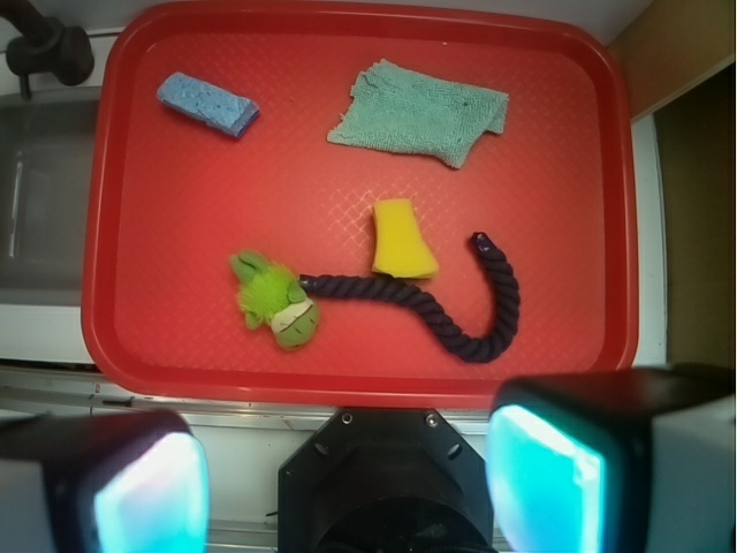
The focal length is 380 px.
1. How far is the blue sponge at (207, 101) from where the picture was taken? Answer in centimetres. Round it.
Depth: 27 cm.
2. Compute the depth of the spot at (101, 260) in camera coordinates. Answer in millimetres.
Depth: 262 mm.
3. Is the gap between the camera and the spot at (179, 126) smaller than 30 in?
Yes.
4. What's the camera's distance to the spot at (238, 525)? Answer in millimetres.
About 262 mm.
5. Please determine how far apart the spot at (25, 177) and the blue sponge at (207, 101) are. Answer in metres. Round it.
Close to 0.17 m.
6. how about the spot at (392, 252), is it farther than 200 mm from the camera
Yes.
